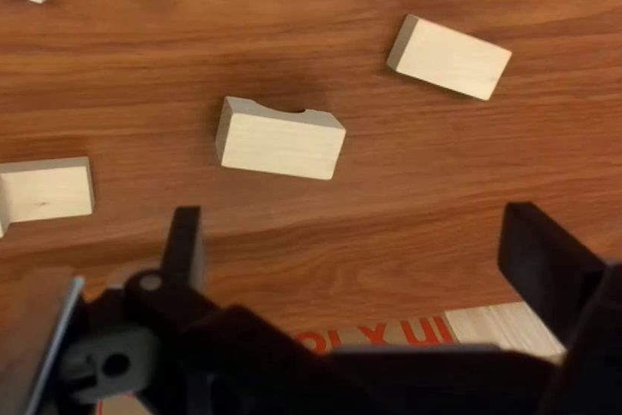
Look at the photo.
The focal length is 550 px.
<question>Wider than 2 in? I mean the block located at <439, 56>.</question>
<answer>No.</answer>
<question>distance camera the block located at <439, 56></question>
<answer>Approximately 12 in.</answer>
